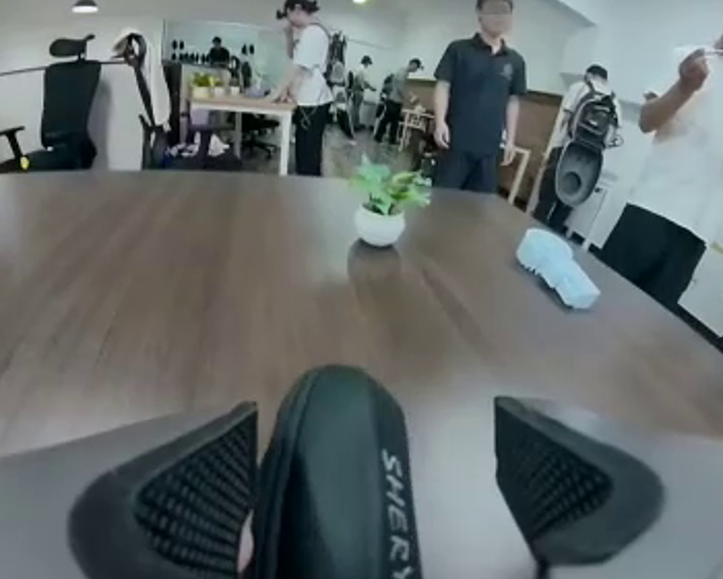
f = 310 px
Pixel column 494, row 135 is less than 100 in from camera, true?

yes

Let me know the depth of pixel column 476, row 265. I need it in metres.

0.383 m

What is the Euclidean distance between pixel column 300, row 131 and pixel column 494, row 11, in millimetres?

1615 mm

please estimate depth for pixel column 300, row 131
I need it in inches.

87.5 in

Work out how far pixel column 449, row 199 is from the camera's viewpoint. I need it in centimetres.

62.3 cm

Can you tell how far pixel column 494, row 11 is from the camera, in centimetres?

106.4 cm

